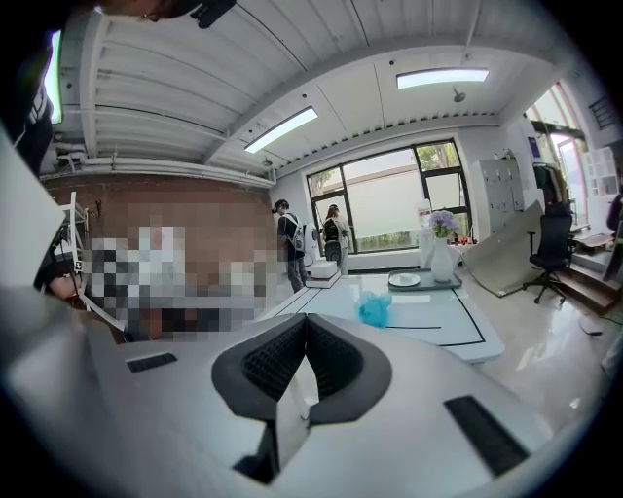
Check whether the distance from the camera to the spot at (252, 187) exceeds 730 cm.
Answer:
No
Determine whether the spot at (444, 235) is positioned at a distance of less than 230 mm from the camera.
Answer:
No
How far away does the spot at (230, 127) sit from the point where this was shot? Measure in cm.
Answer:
About 171.5 cm
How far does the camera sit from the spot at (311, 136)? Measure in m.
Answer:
About 2.441 m
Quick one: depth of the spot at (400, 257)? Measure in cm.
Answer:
About 274.6 cm
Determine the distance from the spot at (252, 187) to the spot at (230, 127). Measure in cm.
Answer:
About 182.9 cm
